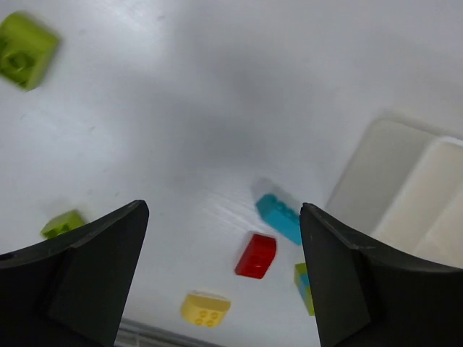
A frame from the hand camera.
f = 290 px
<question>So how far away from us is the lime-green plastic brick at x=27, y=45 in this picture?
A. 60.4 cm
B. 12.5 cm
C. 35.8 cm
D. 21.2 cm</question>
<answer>D</answer>
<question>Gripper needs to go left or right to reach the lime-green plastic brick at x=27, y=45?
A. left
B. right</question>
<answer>A</answer>
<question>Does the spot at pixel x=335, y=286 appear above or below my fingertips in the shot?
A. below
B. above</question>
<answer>A</answer>
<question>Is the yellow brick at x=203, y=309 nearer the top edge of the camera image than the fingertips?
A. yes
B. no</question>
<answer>B</answer>
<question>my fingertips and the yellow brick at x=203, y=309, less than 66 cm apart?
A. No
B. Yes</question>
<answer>B</answer>
